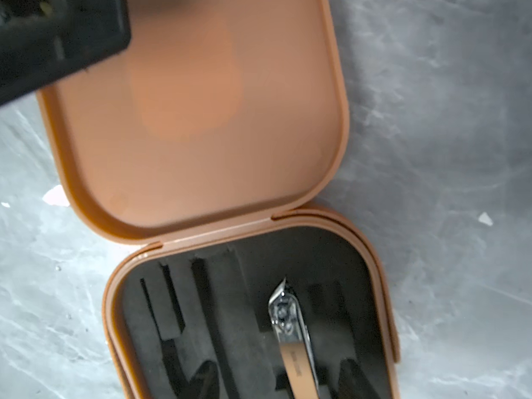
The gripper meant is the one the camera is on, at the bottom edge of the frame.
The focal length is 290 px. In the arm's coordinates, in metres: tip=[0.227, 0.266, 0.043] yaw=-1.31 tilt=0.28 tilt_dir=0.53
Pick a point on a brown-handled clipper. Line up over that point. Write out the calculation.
Brown-handled clipper: pixel (284, 305)
Going straight down, the gripper lands at: (269, 346)
Error right in the picture ≈ 0.006 m
Error up in the picture ≈ 0.017 m
Picture right, in the arm's axes = (cos(yaw), sin(yaw)) = (cos(-1.31), sin(-1.31)) = (0.258, -0.966)
Picture up, in the arm's axes = (-sin(yaw), cos(yaw)) = (0.966, 0.258)
Move = error right × picture right + error up × picture up = 0.006 × (0.258, -0.966) + 0.017 × (0.966, 0.258) = (0.018, -0.001) m
Target = tip + move = (0.227, 0.266) + (0.018, -0.001) = (0.245, 0.265) m
Length of the move = √(0.018² + (-0.001)²) = 0.018 m
Already lined up (within 0.02 m)? 0.018 < 0.02, so yes
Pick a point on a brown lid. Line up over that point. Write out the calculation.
Brown lid: pixel (199, 131)
Going straight down, the gripper lands at: (269, 346)
Error right in the picture ≈ -0.026 m
Error up in the picture ≈ 0.075 m
Picture right, in the arm's axes = (cos(yaw), sin(yaw)) = (cos(-1.31), sin(-1.31)) = (0.258, -0.966)
Picture up, in the arm's axes = (-sin(yaw), cos(yaw)) = (0.966, 0.258)
Move = error right × picture right + error up × picture up = -0.026 × (0.258, -0.966) + 0.075 × (0.966, 0.258) = (0.066, 0.044) m
Target = tip + move = (0.227, 0.266) + (0.066, 0.044) = (0.293, 0.310) m
Length of the move = √(0.066² + 0.044²) = 0.079 m
Already lined up (within 0.02 m)? 0.079 ≥ 0.02, so no
